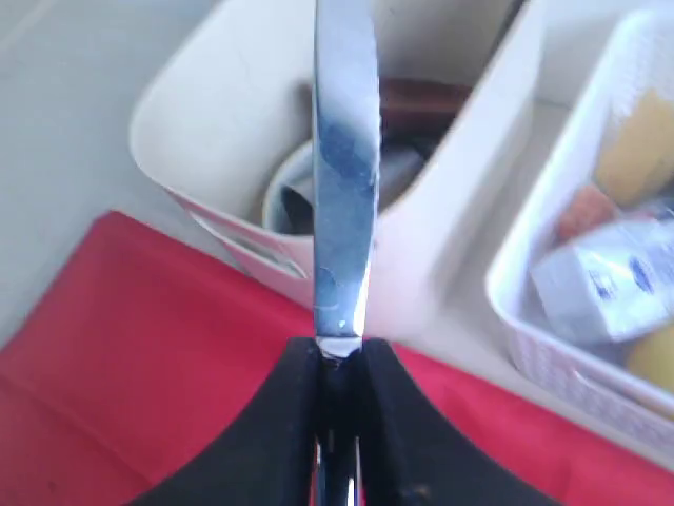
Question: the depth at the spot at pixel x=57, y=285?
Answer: Around 42.0 cm.

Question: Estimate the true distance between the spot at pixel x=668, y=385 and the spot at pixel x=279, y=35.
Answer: My estimate is 31.0 cm.

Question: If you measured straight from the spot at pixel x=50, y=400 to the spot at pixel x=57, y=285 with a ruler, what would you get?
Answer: About 9.3 cm apart.

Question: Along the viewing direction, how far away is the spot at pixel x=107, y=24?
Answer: The spot at pixel x=107, y=24 sits about 63.0 cm away.

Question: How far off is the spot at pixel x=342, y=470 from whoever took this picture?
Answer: About 10.3 cm.

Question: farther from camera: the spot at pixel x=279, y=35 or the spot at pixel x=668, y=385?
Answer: The spot at pixel x=279, y=35, I'd say.

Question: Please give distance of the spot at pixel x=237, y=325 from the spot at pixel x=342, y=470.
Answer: About 26.6 cm apart.

